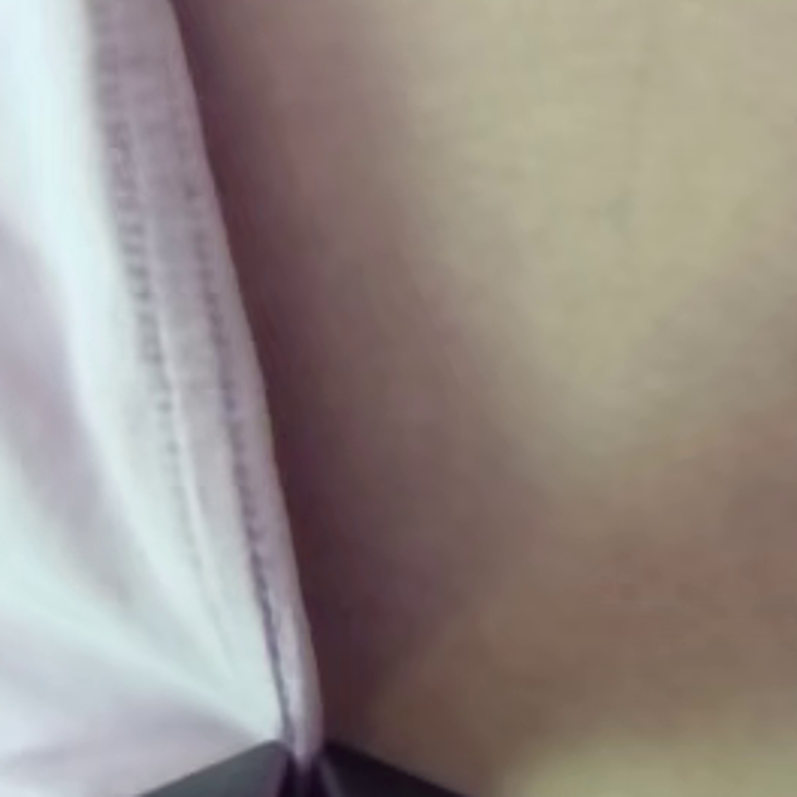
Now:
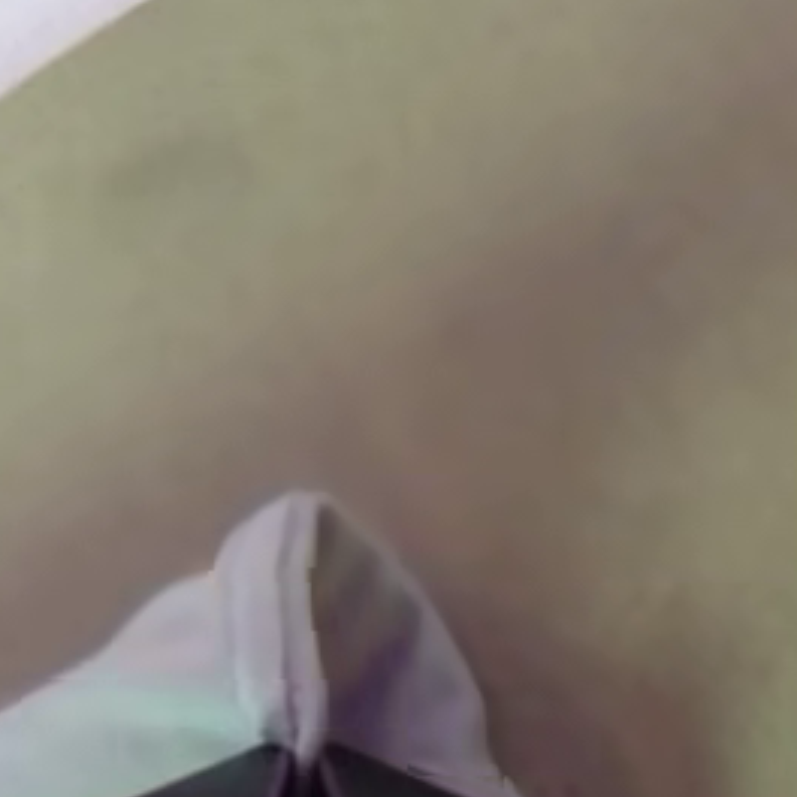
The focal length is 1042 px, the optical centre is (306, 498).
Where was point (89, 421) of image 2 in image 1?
out of view
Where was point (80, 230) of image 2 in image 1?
out of view
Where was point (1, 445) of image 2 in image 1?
out of view
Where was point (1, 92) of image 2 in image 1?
out of view
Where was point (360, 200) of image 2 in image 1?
out of view
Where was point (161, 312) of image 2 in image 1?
out of view
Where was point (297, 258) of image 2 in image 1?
out of view
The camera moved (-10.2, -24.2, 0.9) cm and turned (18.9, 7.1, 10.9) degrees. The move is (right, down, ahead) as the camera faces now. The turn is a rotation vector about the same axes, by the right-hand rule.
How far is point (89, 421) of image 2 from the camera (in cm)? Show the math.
Match in image 1: out of view, so can't triangulate
Depth ~ 18.8 cm
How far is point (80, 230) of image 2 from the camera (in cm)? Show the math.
Match in image 1: out of view, so can't triangulate
Depth ~ 19.4 cm
